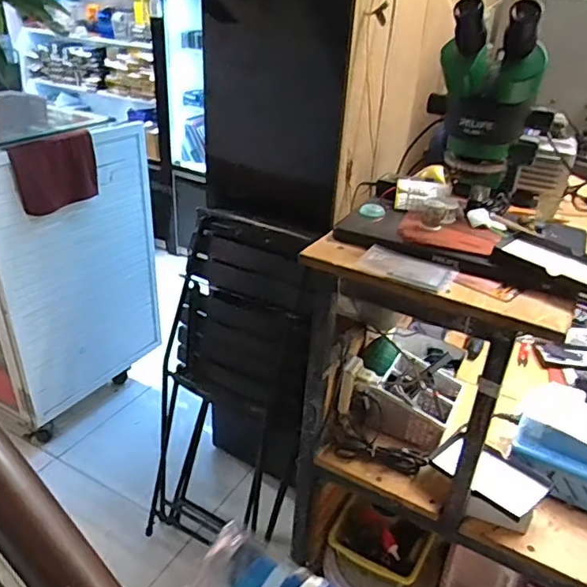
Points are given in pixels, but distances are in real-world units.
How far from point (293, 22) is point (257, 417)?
1274mm

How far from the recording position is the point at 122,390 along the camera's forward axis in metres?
2.141

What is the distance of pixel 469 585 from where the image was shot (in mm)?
1063

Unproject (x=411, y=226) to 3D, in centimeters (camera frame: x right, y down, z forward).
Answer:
(19.0, -10.8, 88.0)

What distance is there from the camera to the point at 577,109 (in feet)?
4.095

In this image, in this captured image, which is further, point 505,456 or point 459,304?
point 505,456

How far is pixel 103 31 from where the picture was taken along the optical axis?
2.503m

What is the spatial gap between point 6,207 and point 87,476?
915 millimetres

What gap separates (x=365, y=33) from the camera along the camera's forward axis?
3.518 ft

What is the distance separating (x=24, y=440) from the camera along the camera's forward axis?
1840 mm

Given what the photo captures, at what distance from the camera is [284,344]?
1.271 metres

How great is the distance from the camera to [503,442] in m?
1.024

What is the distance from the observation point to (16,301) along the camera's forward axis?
5.061 feet

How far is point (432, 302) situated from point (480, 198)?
0.309m

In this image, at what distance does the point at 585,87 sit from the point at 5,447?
128.6cm

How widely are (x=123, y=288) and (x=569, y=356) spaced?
4.523 ft

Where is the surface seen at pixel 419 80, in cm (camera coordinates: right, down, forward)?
(30.9, -52.2, 135.5)

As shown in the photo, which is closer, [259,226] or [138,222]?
[259,226]

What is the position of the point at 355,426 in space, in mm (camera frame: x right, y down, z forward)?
(121, 259, 1051)

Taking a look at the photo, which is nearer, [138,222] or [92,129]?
[92,129]

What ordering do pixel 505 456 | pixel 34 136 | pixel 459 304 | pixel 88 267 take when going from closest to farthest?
1. pixel 459 304
2. pixel 505 456
3. pixel 34 136
4. pixel 88 267

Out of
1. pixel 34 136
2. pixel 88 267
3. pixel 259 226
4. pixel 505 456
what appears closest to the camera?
pixel 505 456

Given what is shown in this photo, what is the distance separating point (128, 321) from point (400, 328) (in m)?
1.105
